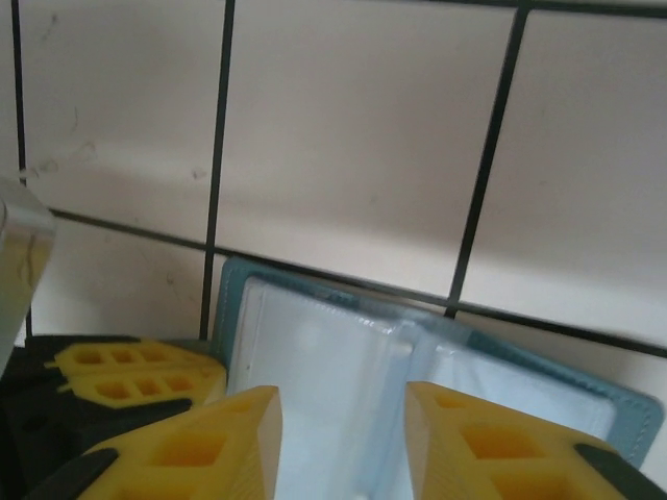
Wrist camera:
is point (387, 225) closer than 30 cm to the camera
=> yes
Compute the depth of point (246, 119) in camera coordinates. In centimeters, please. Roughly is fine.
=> 16 cm
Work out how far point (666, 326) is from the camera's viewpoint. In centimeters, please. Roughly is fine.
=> 13 cm
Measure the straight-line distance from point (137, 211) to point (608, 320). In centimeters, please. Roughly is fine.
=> 19 cm
